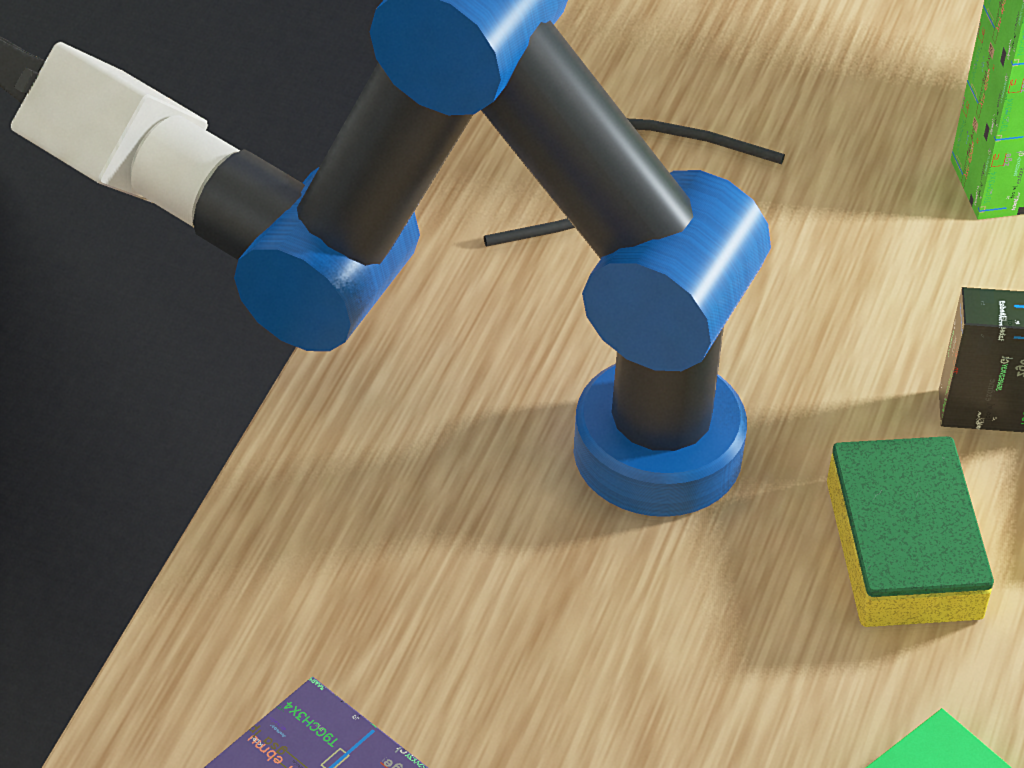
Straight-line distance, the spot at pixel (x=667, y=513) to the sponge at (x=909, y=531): 0.13 m.
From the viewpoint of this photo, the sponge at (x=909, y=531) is 1.31 m away.
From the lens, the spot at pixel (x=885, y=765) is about 1.23 m away.
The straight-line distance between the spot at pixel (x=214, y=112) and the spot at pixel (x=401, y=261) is 1.35 m.
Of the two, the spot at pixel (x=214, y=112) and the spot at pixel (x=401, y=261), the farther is the spot at pixel (x=214, y=112).
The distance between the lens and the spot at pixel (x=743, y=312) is 1.46 m.
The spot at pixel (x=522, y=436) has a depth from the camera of 1.39 m.
